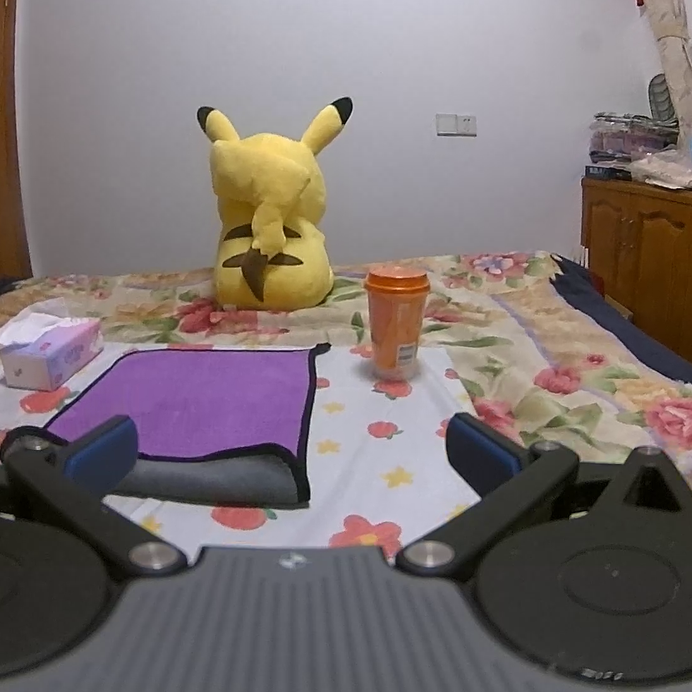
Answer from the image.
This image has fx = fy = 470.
(1) How distant is the tissue box at (40, 366) from the orange cup at (399, 291)?
Solution: approx. 0.473 metres
(2) How wide is the orange cup, for grasping purposes?
Solution: approx. 0.066 metres
(3) Give an estimate of the overall length of the orange cup.
Solution: approx. 0.143 metres
(4) Depth of the orange cup from the viewer?
Solution: approx. 0.543 metres
